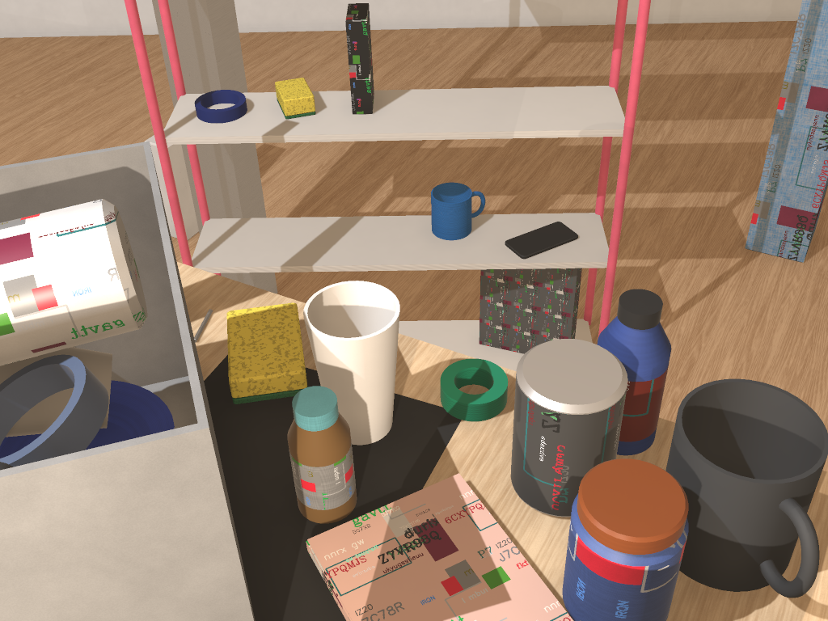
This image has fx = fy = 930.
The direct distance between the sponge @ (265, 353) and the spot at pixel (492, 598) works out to 287 millimetres.
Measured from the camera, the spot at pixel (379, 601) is 600 millimetres away.
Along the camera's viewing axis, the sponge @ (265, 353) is 772 millimetres out.
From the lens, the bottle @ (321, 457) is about 623 millimetres away.
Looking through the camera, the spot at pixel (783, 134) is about 2269 millimetres away.
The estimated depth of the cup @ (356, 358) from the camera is 658 millimetres.
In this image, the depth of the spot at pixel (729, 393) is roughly 621 millimetres.
